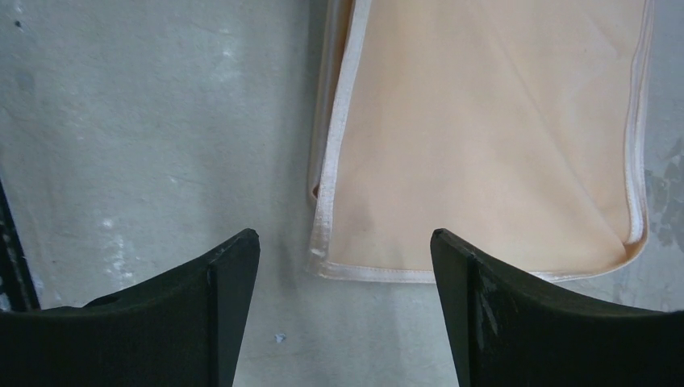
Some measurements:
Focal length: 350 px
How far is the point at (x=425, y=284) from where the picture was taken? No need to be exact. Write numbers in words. twenty-one centimetres
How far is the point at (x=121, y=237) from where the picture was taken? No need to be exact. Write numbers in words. sixteen centimetres
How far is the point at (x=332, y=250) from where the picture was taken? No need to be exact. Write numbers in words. nineteen centimetres
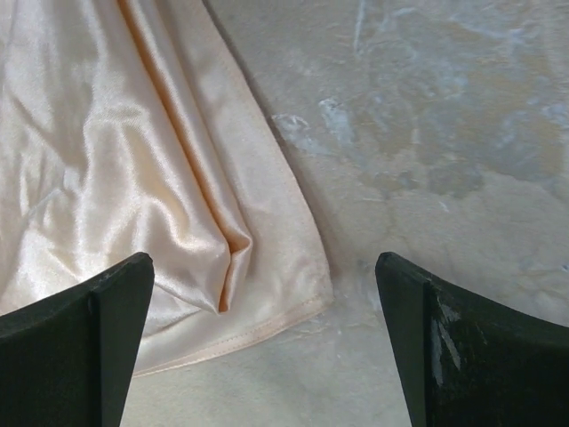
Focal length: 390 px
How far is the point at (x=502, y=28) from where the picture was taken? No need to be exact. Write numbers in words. fourteen centimetres
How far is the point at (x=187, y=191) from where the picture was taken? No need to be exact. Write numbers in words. seventeen centimetres
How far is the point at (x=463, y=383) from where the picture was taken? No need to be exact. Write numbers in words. nine centimetres
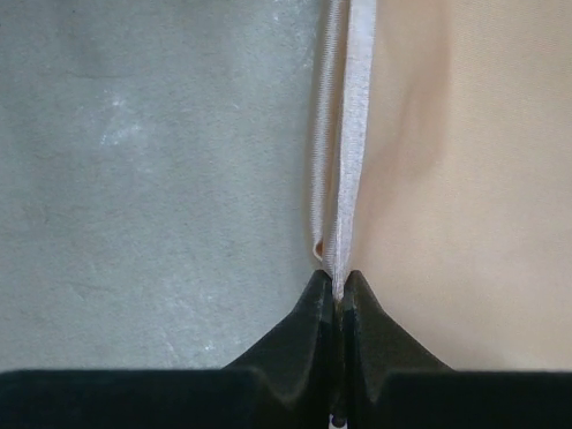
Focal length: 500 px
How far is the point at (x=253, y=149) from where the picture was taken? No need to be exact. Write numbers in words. seventeen centimetres
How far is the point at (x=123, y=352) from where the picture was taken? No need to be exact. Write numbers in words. eighteen centimetres
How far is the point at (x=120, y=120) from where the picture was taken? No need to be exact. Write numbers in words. eighteen centimetres
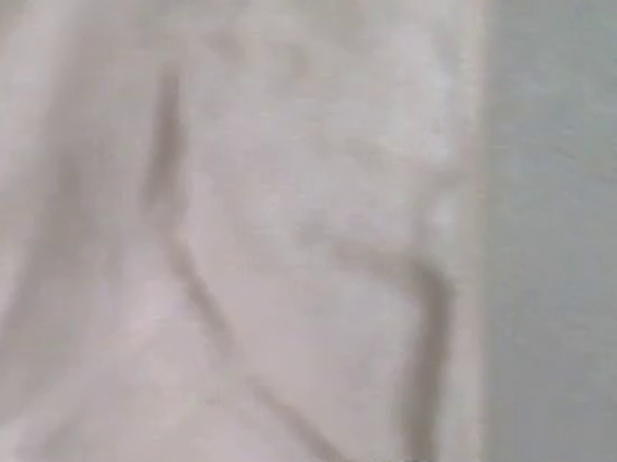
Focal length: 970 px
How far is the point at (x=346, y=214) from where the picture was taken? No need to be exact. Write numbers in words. twenty-six centimetres
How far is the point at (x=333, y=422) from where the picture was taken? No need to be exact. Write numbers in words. twenty-six centimetres
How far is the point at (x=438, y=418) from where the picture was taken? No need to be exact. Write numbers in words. twenty-seven centimetres
